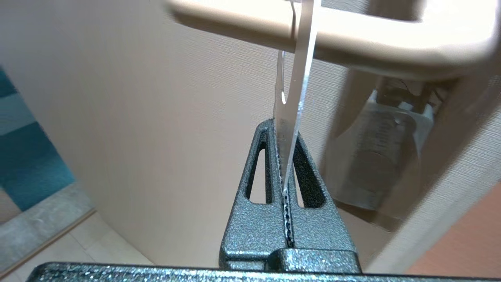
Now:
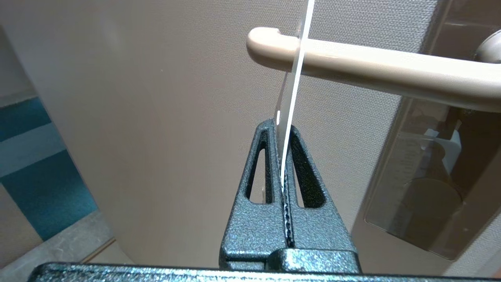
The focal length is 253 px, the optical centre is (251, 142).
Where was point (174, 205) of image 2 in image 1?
[144, 176]
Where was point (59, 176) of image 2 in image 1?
[36, 147]
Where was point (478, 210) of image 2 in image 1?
[415, 184]
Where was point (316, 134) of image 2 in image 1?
[267, 104]
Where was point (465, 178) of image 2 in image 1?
[405, 151]
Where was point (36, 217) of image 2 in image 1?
[13, 188]
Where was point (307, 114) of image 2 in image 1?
[257, 82]
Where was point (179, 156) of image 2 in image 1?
[142, 127]
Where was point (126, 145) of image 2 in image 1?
[91, 115]
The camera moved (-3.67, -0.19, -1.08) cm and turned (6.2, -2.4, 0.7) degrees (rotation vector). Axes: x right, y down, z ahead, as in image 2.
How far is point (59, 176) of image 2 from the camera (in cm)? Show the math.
Match in image 1: (36, 147)
Lens distortion: small
Without the rotation = (36, 147) rotated by (-6.2, 2.4, -0.7) degrees = (52, 176)
Shift in x = 52 - 59 = -7 px, too small to triangulate
Estimated depth: about 153.3 cm
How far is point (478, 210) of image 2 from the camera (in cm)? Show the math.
Match in image 1: (415, 184)
Lens distortion: small
Without the rotation = (415, 184) rotated by (-6.2, 2.4, -0.7) degrees = (435, 212)
Shift in x = 435 - 478 = -43 px
Pixels from centre = 435 - 251 = 184 px
Depth = (focal length * move right - pixels from centre * move ahead) / shift = (253 * (-3.67) - 184 * (-1.08)) / (-43) = (-928.51 - (-198.72)) / (-43) = -729.79 / (-43) = 17.0 cm
